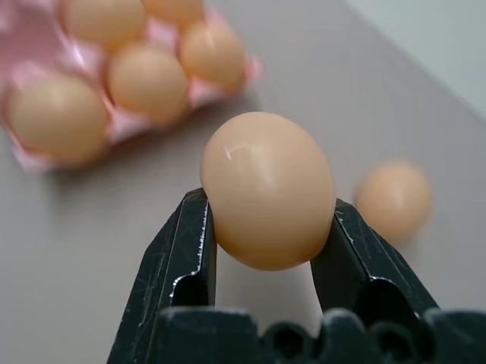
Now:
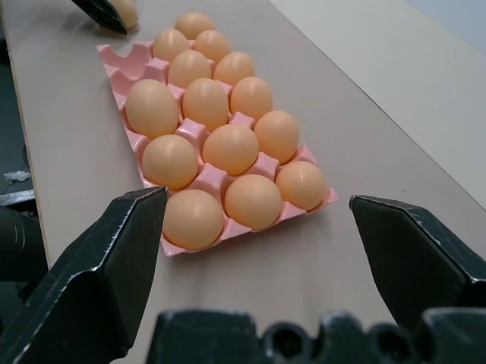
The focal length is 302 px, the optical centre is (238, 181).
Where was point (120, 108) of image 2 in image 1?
out of view
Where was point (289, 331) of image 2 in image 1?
on the gripper
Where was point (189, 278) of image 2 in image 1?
[78, 202]
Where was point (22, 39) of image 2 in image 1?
out of view
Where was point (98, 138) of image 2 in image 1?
out of view
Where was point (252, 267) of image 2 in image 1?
[165, 172]
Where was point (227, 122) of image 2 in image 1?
out of view
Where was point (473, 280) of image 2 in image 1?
on the gripper
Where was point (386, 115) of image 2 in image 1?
out of view
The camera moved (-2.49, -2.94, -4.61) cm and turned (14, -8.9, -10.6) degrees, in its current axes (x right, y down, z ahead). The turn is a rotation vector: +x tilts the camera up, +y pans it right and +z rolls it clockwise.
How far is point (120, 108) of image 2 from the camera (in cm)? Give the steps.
Same point in image 1: out of view, so can't triangulate
Depth by eye ≈ 23.4 cm
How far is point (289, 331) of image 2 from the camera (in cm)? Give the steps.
Same point in image 1: it moves with the camera, so can't triangulate
Depth by eye ≈ 5.5 cm
